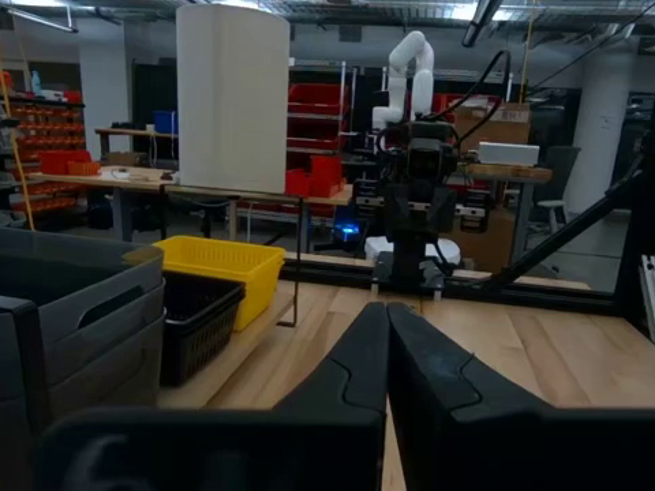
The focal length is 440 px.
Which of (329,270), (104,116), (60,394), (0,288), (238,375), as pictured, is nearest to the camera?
(60,394)

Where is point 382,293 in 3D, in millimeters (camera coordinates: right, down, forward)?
(97, 84, 762)

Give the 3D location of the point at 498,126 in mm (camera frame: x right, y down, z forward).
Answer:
(937, -652, 2365)

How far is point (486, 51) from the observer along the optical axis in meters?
4.429

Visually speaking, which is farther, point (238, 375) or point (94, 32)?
point (94, 32)

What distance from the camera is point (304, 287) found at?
0.773 meters

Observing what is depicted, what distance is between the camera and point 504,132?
2.363m

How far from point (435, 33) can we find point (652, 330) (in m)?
4.546

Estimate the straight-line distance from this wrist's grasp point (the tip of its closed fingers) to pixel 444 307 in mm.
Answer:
635

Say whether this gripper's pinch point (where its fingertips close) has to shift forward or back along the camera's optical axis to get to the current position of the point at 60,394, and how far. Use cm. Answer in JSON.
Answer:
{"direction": "forward", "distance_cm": 14.1}

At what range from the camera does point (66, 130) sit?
162.95 inches

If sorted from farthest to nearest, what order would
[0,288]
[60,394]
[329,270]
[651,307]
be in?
[329,270]
[651,307]
[0,288]
[60,394]

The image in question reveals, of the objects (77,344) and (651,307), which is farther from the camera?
(651,307)

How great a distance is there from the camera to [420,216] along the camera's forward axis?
22.73 inches

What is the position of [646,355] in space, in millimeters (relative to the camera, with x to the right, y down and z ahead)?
(440, 152, 580)

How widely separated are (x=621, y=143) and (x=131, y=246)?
5.142 m

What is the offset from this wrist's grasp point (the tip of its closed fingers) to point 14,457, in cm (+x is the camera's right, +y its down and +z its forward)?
(-18.1, 9.2, 13.0)

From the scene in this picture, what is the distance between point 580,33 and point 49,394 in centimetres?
529.8

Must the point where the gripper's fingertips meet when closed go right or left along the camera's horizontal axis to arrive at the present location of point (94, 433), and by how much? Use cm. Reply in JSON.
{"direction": "left", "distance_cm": 3.4}

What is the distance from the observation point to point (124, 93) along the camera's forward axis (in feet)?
15.620

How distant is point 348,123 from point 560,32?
8.178ft

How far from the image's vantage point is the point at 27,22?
4.810 metres

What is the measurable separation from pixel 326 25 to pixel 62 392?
16.031ft

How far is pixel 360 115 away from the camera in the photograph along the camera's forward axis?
3729 mm

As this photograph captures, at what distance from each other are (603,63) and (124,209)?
4445 mm

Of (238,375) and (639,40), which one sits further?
(639,40)

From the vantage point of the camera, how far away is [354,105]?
3761 mm
